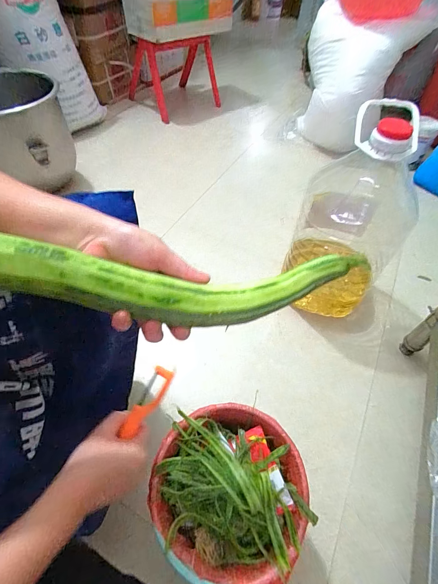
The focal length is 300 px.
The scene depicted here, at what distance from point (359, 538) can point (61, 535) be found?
0.58 metres

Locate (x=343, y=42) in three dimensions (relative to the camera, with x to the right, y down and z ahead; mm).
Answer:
(519, -1036, 1234)

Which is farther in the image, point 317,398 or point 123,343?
point 317,398

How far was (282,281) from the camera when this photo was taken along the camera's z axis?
0.30 meters

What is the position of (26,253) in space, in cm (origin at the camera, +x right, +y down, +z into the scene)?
(-15.0, -3.0, 23.0)

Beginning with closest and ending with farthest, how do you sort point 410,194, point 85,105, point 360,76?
point 410,194, point 360,76, point 85,105

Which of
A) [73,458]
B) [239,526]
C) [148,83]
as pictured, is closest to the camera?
[73,458]

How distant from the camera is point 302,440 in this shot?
0.69 m

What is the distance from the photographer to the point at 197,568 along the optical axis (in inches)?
15.20

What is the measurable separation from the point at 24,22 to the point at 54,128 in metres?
0.51

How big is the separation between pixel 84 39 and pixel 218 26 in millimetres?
729

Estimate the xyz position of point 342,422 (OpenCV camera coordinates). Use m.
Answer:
(0.302, 0.318, 0.726)

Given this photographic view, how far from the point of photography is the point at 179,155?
1469 mm

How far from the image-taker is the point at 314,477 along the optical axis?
65.2 cm

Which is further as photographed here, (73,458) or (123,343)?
(123,343)

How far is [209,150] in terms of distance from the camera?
4.735ft

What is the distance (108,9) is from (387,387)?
6.895 ft

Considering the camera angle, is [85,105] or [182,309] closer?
[182,309]

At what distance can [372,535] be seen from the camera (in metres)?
0.60

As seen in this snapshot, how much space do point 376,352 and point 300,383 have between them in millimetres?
253

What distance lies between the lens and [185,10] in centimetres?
132.1

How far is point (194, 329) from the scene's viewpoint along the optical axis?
83.9 cm

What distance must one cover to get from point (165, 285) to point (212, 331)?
0.60 metres
